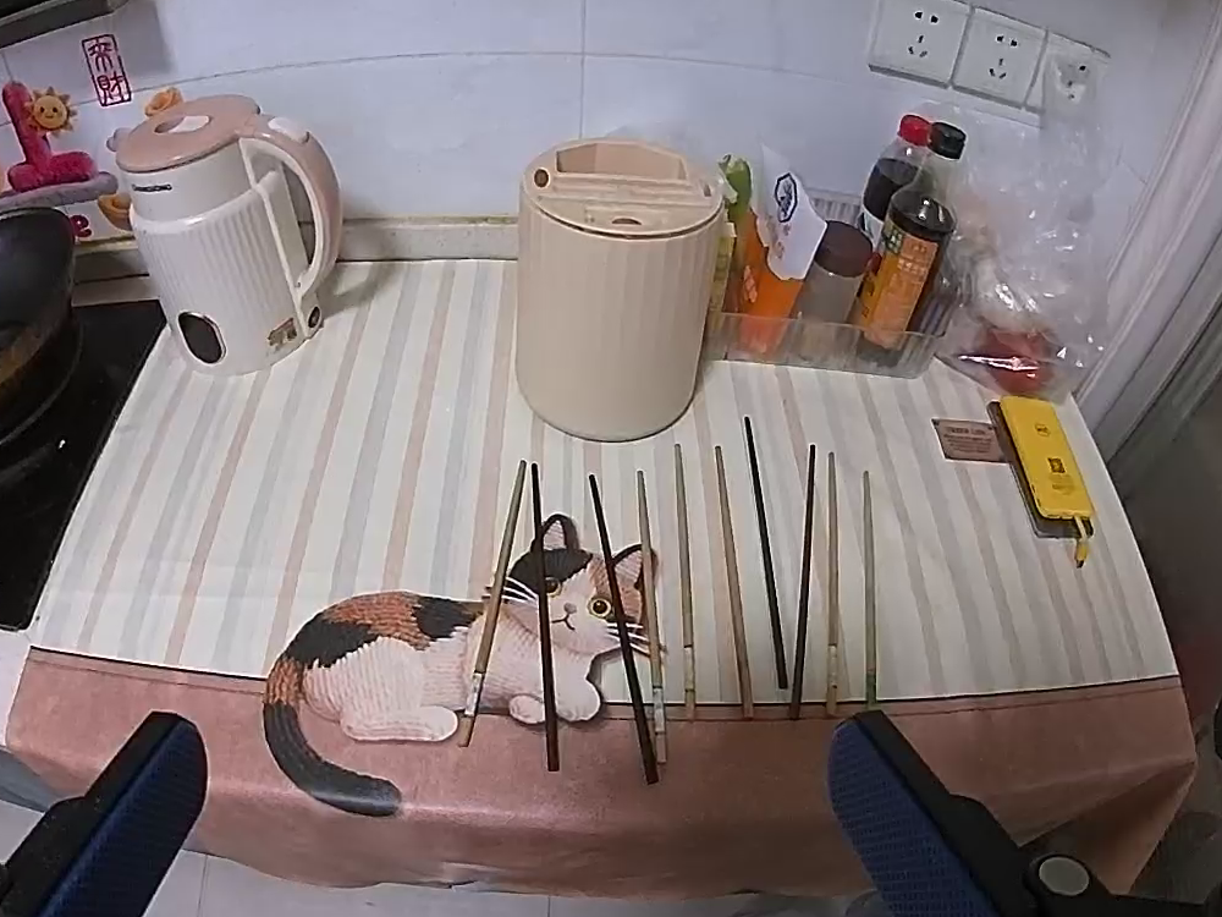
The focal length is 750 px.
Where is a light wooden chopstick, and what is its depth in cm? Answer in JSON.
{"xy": [464, 734], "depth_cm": 48.9}
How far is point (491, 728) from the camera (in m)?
0.49
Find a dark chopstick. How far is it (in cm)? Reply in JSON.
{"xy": [642, 723], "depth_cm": 49.3}
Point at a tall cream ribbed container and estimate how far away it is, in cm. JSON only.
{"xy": [615, 220], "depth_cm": 49.8}
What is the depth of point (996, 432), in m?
0.66
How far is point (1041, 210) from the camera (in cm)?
58.3
